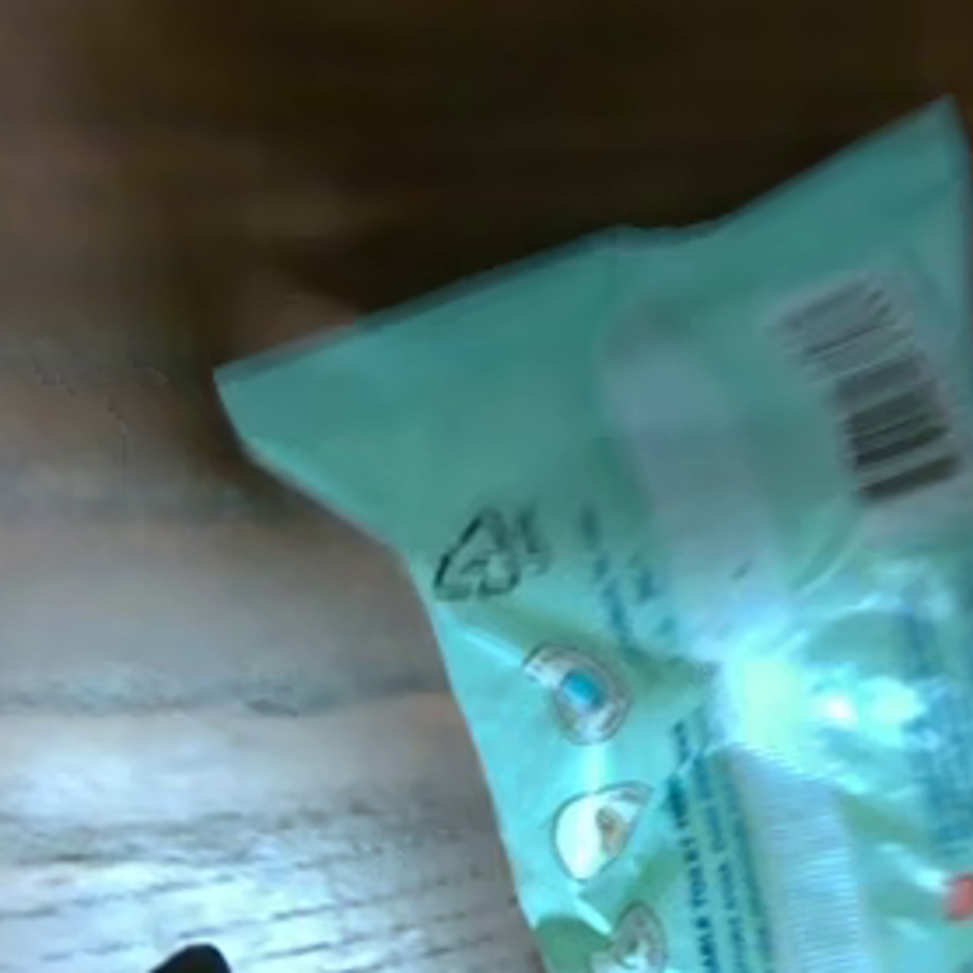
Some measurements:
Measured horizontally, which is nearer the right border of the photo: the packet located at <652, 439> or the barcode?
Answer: the barcode
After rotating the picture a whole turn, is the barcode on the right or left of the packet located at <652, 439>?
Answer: right
